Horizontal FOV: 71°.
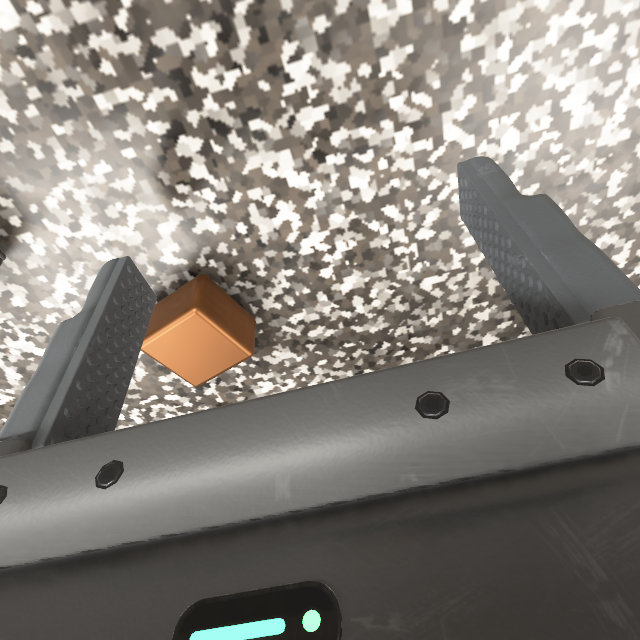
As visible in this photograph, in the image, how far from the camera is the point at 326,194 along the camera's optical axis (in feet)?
0.59

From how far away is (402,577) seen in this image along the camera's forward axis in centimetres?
4.8

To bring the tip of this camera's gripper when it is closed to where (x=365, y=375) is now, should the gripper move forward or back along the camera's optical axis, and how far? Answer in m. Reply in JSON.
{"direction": "back", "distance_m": 0.081}

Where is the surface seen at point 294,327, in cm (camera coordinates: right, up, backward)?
(-1.3, -0.4, -22.7)

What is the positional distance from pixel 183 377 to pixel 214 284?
46 mm

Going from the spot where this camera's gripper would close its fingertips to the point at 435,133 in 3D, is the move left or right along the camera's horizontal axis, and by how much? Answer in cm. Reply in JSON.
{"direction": "right", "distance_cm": 5.2}

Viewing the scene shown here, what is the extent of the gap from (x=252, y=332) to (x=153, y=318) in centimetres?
4.4

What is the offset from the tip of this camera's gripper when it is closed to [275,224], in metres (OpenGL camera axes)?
(-0.010, 0.011, -0.035)

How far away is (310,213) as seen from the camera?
0.18 m

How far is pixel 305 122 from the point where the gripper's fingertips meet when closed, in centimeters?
4.3

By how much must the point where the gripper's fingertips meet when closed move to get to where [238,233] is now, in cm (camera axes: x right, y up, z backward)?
(-2.6, 0.8, -3.7)

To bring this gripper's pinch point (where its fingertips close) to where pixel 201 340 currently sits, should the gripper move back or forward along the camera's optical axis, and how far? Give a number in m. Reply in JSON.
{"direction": "forward", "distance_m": 0.041}

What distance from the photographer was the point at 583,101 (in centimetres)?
16.2

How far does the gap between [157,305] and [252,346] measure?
4.8cm

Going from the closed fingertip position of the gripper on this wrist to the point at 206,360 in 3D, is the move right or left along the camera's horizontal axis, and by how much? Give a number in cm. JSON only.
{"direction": "left", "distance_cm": 4.2}

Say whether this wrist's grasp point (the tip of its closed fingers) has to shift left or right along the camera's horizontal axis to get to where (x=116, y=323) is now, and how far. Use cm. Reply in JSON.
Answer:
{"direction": "left", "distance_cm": 5.2}

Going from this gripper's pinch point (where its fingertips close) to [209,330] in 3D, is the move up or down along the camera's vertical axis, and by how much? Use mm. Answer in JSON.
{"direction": "down", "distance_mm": 33}

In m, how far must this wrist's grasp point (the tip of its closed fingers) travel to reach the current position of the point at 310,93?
0.05

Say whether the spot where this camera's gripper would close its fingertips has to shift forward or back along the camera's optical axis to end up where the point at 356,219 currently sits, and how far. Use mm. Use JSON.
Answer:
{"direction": "forward", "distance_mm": 36}

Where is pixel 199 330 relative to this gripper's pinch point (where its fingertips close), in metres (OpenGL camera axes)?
(-0.042, -0.033, -0.037)
